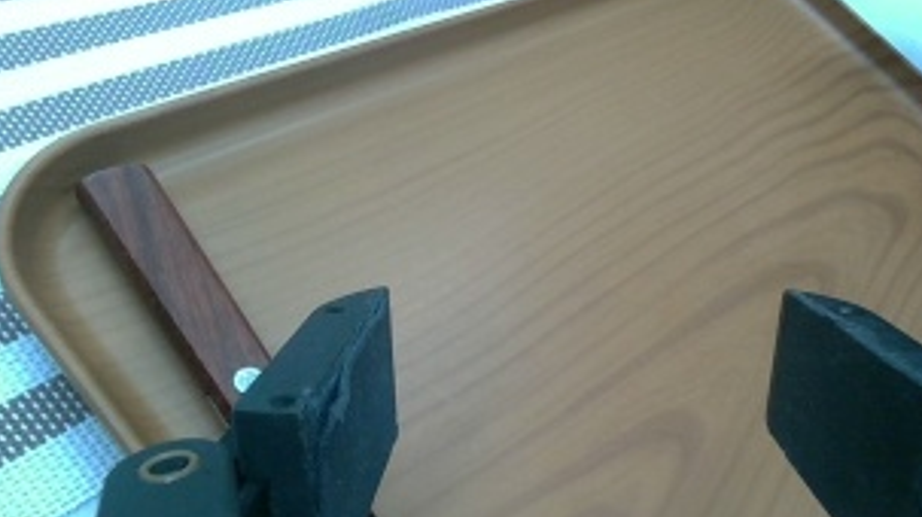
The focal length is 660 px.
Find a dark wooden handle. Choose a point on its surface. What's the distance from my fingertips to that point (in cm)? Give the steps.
Where the fingertips would meet: pixel (573, 372), depth ≈ 11.4 cm
Dark wooden handle: pixel (126, 199), depth ≈ 14.4 cm
Ahead = object depth - fingertip depth = 14.4 - 11.4 = 3.0 cm
Right of the fingertips ≈ -9.5 cm
Down from the fingertips ≈ -3.6 cm
Distance = sqrt(ahead^2 + right^2 + down^2) = sqrt(3.0^2 + (-9.5)^2 + (-3.6)^2) = 10.6 cm
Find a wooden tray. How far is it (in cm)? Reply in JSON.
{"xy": [643, 150], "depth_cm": 23.5}
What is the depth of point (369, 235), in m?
0.17
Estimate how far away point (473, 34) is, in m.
0.22
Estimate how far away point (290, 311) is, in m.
0.16
